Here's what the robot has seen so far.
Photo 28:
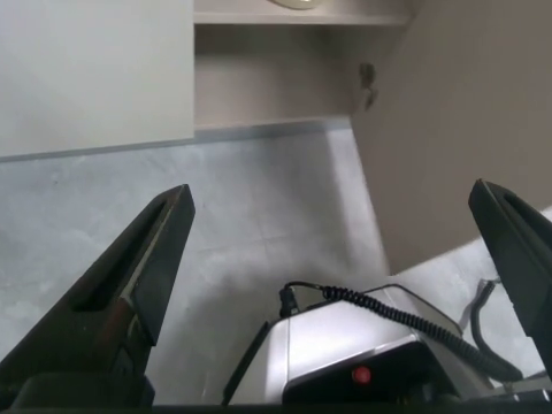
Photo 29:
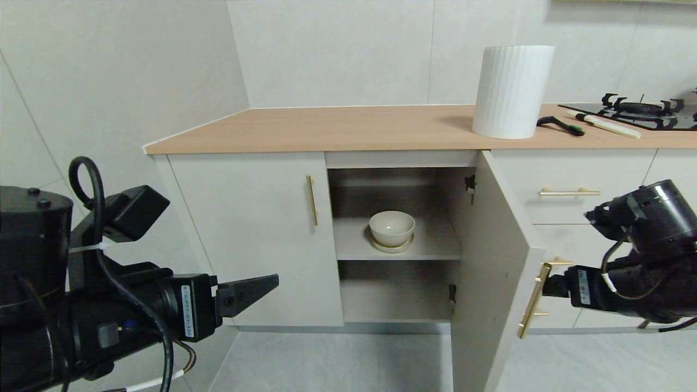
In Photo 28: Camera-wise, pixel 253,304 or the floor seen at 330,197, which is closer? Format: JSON {"value": "pixel 253,304"}
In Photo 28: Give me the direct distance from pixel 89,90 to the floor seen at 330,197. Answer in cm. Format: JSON {"value_cm": 56.5}
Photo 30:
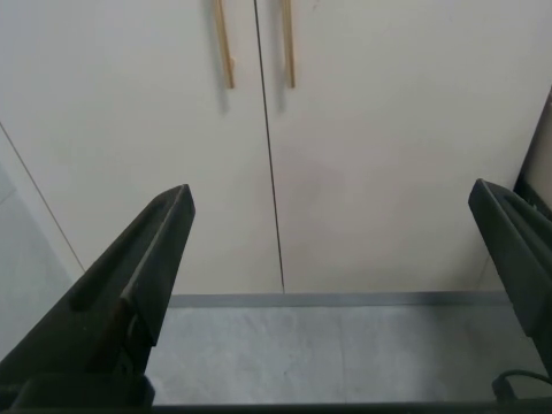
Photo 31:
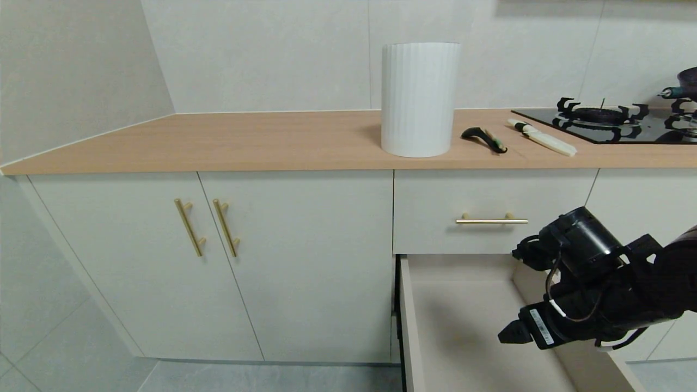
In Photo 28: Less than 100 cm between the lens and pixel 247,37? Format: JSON {"value": true}
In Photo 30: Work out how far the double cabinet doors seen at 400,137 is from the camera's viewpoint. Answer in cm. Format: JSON {"value_cm": 54.6}
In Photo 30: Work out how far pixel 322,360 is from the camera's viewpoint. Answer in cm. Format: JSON {"value_cm": 75.0}
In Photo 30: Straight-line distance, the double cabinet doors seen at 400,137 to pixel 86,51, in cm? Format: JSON {"value_cm": 44.2}
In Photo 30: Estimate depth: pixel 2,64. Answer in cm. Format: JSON {"value_cm": 52.2}
